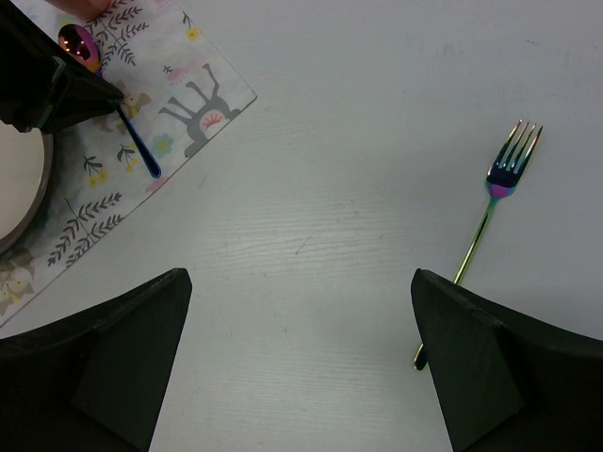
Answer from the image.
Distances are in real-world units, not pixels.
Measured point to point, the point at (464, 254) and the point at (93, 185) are 372 millimeters apart.
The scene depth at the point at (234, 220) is 350 millimeters.
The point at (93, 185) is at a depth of 395 millimeters.
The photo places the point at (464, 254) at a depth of 297 millimeters.
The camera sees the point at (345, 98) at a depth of 338 millimeters.
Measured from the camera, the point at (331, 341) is 314 millimeters away.
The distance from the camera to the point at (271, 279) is 334 millimeters.
